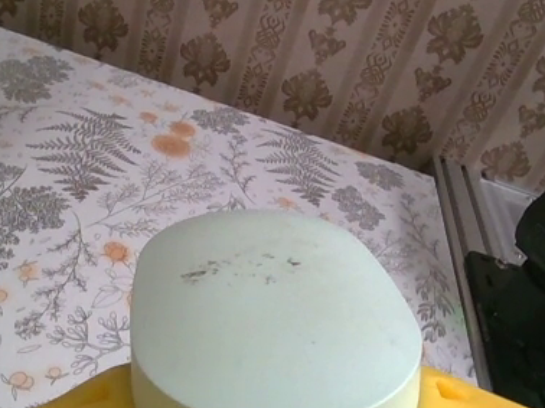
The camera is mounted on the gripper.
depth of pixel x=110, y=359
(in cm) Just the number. 35.4
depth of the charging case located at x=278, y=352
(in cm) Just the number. 6.6
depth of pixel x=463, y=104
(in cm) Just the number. 71.6
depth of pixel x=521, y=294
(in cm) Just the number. 46.6
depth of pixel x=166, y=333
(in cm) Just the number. 6.9
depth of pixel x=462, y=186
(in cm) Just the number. 70.9
